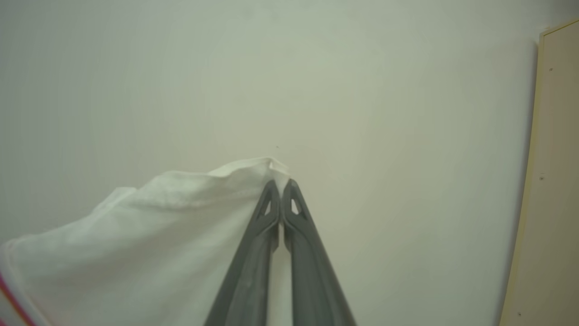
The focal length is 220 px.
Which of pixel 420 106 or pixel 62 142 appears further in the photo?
pixel 420 106

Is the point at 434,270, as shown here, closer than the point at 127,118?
No

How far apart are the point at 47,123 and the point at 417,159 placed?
0.87 metres

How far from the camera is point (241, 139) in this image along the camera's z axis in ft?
1.61

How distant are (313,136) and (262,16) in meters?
0.27

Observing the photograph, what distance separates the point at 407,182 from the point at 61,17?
2.858 feet

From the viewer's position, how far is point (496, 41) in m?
0.49

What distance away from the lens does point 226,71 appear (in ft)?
1.60

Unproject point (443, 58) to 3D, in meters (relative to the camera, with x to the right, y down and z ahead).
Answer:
(0.366, -0.292, 0.520)

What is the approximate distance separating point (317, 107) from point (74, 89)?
52.7 centimetres

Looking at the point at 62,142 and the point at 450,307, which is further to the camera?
the point at 450,307

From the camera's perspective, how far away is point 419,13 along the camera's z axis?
1.547 ft

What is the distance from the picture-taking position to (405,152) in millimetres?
574

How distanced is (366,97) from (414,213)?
32.9 cm

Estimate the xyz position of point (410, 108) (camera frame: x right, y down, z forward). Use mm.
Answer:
(309, -184, 565)

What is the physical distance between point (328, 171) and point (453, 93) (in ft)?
1.27

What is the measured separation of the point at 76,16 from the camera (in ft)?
1.39

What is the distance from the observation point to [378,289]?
1.690 feet

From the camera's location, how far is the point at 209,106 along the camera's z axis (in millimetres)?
488

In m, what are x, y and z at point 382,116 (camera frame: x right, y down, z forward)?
(0.231, -0.162, 0.559)

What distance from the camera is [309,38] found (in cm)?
47.8
